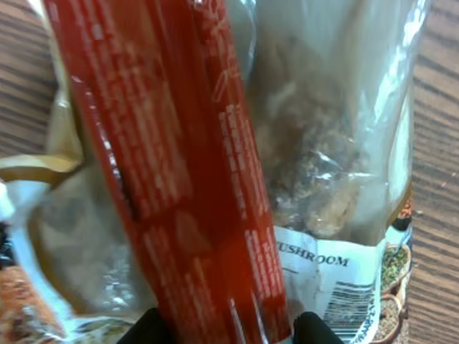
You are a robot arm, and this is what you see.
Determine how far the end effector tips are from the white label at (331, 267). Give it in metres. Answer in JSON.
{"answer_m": 0.027}

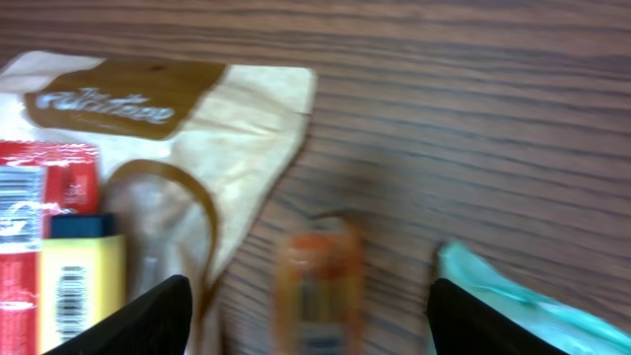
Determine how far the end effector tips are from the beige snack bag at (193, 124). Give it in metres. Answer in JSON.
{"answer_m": 0.077}

